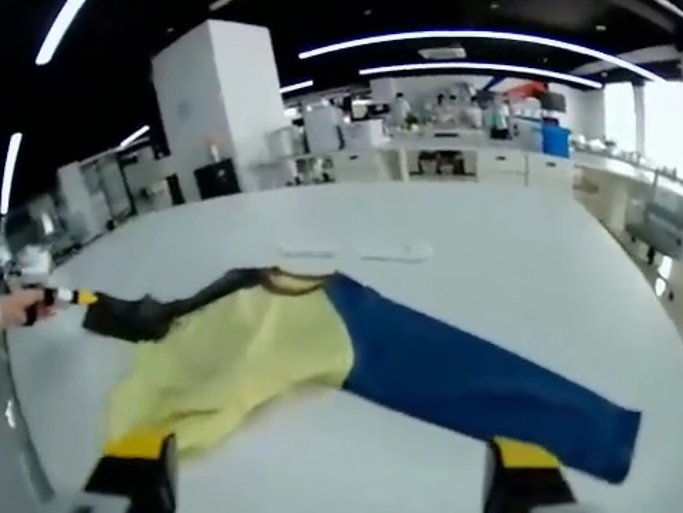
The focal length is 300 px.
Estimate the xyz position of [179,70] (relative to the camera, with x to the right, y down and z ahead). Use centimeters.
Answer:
(-168.0, -211.3, 243.7)

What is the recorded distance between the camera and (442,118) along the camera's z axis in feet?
17.517

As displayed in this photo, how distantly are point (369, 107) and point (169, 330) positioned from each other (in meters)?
7.248

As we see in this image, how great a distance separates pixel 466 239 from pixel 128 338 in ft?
2.122

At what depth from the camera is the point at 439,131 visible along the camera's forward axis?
16.114 ft

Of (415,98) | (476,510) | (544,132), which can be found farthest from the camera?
(415,98)

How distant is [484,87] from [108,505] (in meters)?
7.462

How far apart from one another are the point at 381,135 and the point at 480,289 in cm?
247.1

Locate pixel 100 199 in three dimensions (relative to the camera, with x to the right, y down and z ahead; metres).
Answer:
(-4.761, -1.365, 4.483)

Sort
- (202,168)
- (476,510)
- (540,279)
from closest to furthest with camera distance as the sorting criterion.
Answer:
(476,510)
(540,279)
(202,168)

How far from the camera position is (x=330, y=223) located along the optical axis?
724 mm

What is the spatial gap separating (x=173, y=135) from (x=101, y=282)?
2873mm

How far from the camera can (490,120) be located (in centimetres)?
492.1

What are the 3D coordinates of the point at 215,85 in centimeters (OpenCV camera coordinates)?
(-120.0, -174.8, 243.3)

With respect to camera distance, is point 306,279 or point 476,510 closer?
point 476,510

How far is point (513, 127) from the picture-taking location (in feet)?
15.904

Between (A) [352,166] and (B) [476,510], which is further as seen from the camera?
(A) [352,166]

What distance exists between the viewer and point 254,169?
2986 millimetres

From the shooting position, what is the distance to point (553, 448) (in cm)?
16.6

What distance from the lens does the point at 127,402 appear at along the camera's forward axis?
260 millimetres

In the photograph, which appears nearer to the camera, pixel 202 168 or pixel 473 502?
pixel 473 502

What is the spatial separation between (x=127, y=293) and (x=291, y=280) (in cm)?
43.3

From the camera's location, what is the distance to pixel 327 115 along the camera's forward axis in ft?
7.916
